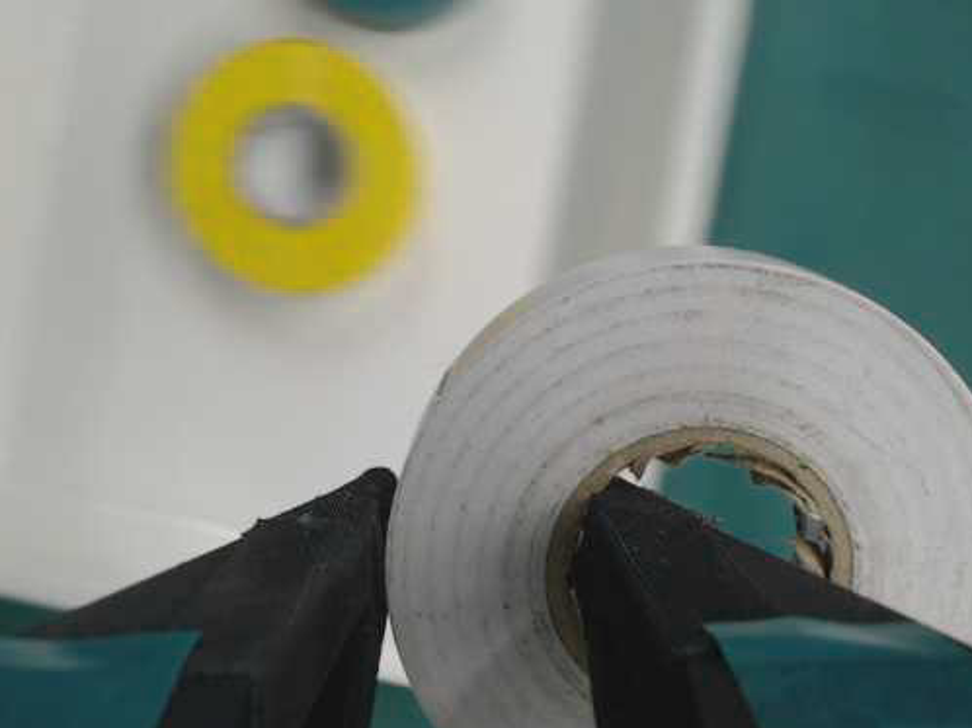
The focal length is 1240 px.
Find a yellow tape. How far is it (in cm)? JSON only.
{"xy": [330, 252], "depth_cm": 37.5}
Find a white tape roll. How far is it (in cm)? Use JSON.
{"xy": [703, 340], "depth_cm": 13.8}
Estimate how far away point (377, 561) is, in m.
0.145
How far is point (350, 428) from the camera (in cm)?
39.7
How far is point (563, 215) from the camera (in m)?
0.391
